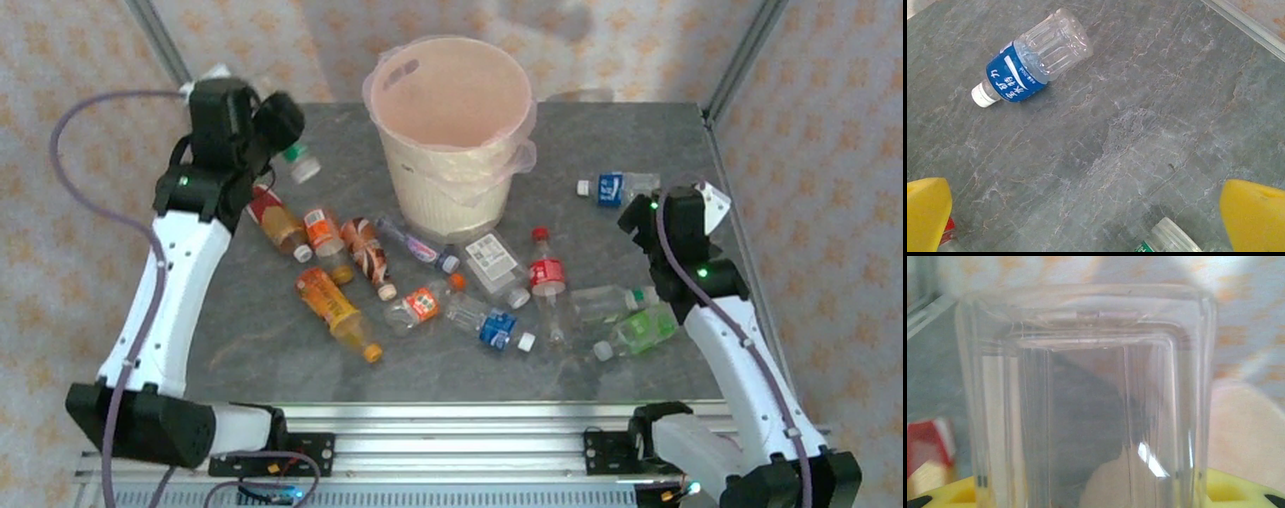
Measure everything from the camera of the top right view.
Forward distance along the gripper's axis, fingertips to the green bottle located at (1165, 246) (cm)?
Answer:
7.0 cm more.
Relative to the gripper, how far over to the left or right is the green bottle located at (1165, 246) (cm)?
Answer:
Probably 6.4 cm to the right.
